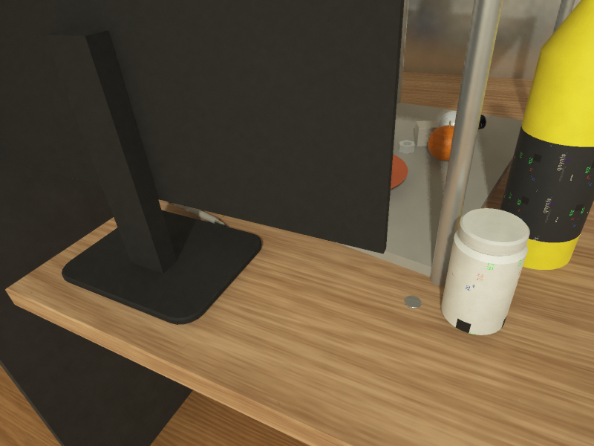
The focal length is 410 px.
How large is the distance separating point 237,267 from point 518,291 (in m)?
0.324

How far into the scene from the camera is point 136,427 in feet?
3.455

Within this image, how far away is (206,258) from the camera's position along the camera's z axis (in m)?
0.522

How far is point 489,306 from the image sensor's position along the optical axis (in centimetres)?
37.7

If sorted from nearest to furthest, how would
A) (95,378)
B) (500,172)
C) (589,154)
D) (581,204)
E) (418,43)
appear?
1. (589,154)
2. (581,204)
3. (500,172)
4. (95,378)
5. (418,43)

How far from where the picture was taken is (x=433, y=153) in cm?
67.9

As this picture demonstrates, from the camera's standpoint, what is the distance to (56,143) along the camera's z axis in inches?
19.87

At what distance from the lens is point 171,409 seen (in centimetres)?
117.6

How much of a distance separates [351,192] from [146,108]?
0.721ft

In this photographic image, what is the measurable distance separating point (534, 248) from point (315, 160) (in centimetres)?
29.5

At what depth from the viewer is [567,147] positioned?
0.396 metres

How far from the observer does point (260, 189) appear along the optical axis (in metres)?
0.389

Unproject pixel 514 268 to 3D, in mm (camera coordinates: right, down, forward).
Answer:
(188, 40, 354)

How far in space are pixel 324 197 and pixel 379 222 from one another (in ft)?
0.172

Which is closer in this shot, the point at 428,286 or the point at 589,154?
the point at 589,154

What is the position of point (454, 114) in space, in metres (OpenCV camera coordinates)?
(0.281, -0.192, 0.726)

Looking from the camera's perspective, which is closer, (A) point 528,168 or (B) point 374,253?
(A) point 528,168
